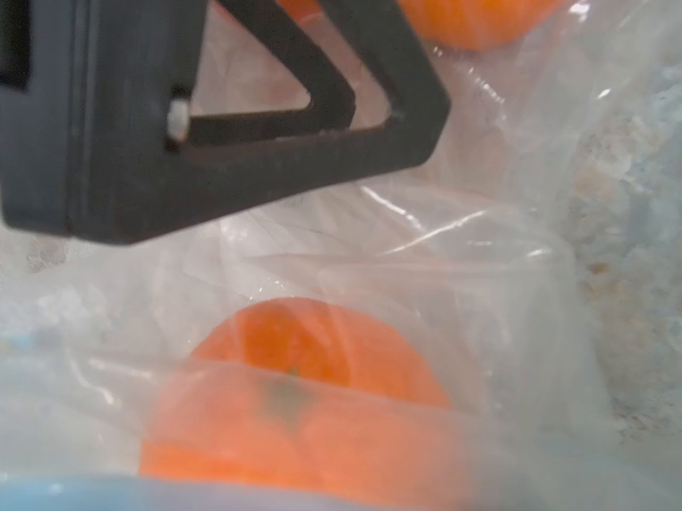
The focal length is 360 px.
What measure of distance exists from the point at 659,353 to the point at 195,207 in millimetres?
145

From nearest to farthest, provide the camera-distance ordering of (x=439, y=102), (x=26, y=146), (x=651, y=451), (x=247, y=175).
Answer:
(x=26, y=146), (x=247, y=175), (x=439, y=102), (x=651, y=451)

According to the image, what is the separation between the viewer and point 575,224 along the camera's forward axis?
0.140 meters

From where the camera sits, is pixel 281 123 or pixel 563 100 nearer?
pixel 281 123

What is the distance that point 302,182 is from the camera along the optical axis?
0.253 ft

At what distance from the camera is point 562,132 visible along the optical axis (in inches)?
5.94

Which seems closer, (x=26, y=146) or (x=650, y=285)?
(x=26, y=146)

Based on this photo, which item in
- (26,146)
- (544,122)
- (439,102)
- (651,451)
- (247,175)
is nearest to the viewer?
(26,146)

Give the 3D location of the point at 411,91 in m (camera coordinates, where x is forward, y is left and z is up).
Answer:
(0.084, -0.015, 0.033)

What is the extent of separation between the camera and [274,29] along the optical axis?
0.300ft

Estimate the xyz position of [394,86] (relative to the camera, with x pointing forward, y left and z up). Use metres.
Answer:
(0.081, -0.011, 0.033)

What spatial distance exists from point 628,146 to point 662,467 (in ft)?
0.330

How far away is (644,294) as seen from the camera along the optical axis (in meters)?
0.130

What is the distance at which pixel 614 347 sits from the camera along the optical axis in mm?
126

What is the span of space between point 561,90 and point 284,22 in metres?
0.118

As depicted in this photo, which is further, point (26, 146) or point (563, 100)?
point (563, 100)

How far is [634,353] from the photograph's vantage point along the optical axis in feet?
0.408

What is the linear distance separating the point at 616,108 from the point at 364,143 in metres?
0.120

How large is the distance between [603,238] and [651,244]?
0.045 feet

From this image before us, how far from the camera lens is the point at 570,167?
146 millimetres

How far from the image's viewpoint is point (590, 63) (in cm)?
15.8

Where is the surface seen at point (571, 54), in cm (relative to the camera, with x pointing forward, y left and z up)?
(16.1, -8.9, 7.3)

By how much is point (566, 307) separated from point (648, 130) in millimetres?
69
